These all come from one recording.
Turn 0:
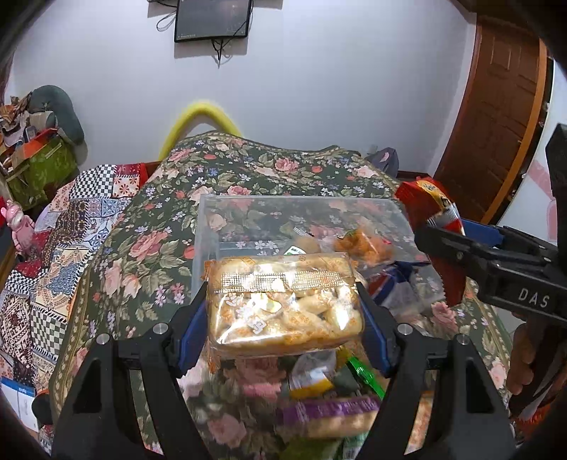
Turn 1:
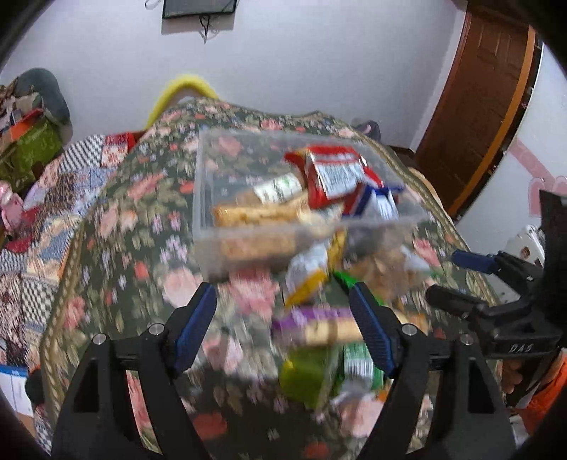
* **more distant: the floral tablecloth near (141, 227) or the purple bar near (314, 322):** floral tablecloth
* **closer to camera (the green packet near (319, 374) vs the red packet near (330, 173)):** green packet
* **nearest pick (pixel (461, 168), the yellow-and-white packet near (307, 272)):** yellow-and-white packet near (307, 272)
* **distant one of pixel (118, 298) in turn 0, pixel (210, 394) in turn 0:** pixel (118, 298) in turn 0
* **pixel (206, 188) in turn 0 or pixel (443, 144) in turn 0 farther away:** pixel (443, 144) in turn 0
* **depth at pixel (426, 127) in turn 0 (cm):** 148.6
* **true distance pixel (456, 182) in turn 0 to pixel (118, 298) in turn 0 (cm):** 226.7
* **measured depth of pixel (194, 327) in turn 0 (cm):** 7.3
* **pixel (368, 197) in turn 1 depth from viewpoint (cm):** 19.8
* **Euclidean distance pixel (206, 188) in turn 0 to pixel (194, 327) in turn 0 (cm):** 32.0
